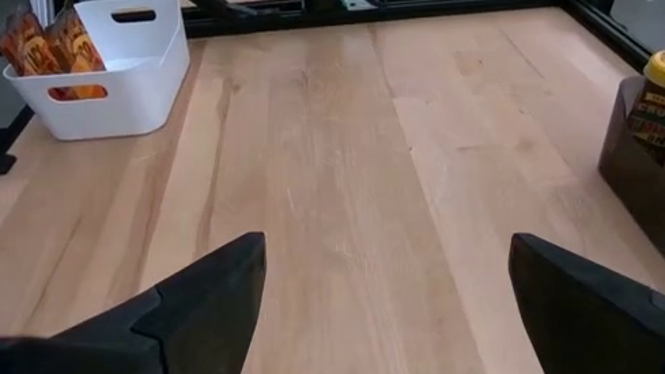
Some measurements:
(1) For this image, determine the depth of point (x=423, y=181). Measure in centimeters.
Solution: 40.0 cm
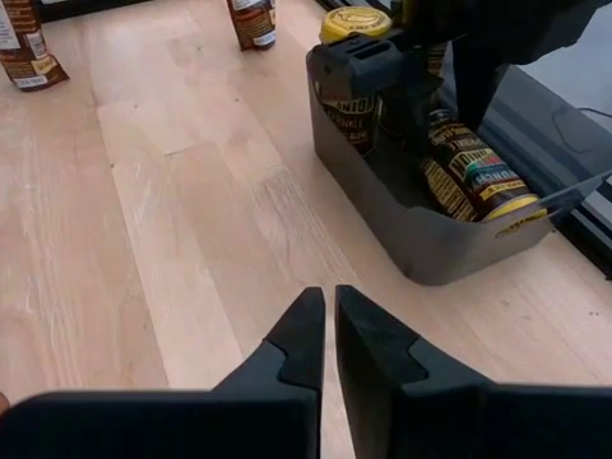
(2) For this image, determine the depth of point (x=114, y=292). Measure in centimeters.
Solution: 28.1 cm
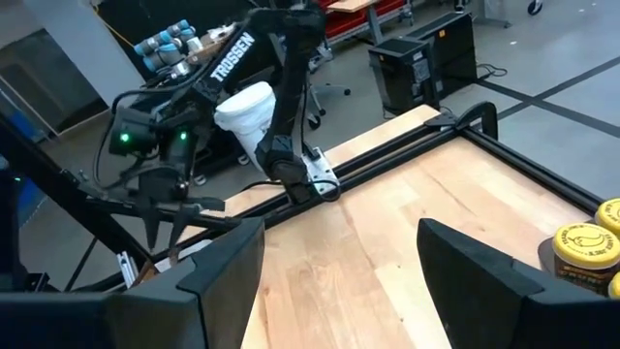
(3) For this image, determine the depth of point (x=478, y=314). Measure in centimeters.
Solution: 7.4 cm
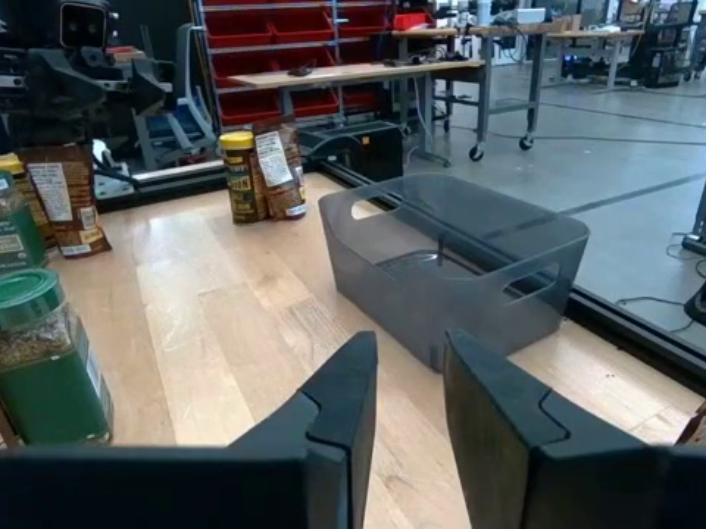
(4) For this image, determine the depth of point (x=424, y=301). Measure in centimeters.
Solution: 31.4 cm
